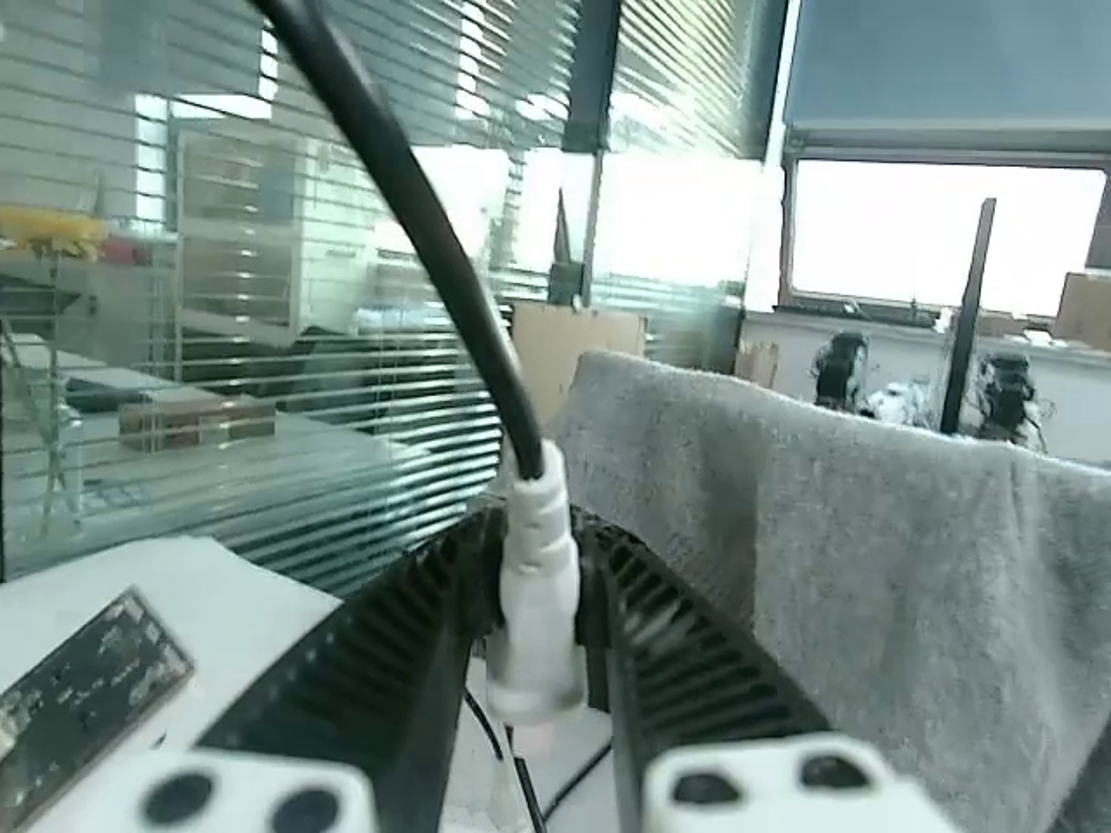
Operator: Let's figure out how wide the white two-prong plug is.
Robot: 12 mm.
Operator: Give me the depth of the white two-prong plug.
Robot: 116 mm.
